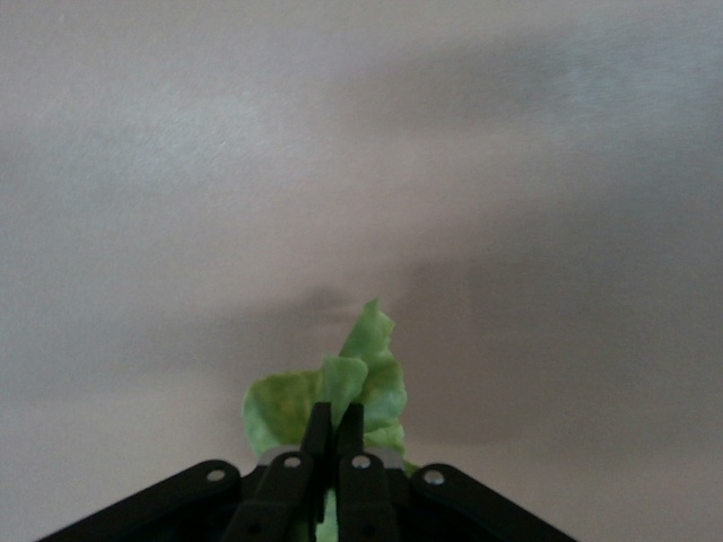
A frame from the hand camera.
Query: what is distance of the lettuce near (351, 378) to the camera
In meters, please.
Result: It's about 0.16 meters away.
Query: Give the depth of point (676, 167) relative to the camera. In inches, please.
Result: It's roughly 8 inches from the lens.
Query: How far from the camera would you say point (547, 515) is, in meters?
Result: 0.29 meters.
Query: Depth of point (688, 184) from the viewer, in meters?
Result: It's about 0.21 meters away.
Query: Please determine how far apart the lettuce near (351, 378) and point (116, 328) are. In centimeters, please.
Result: My estimate is 16 centimeters.
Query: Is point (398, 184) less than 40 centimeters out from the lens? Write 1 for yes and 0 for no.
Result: 1
